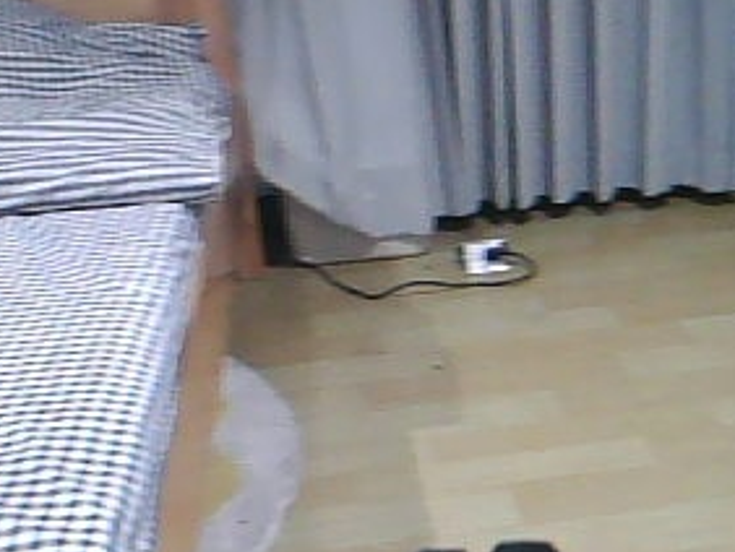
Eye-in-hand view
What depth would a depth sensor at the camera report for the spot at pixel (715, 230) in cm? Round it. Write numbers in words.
Two hundred seventy-nine centimetres
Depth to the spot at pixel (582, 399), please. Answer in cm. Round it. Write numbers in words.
Two hundred seven centimetres
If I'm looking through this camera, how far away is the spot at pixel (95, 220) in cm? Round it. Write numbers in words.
One hundred sixty-eight centimetres
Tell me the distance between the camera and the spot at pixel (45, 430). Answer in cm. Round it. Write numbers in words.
One hundred nine centimetres
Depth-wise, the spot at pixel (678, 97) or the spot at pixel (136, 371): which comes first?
The spot at pixel (136, 371)
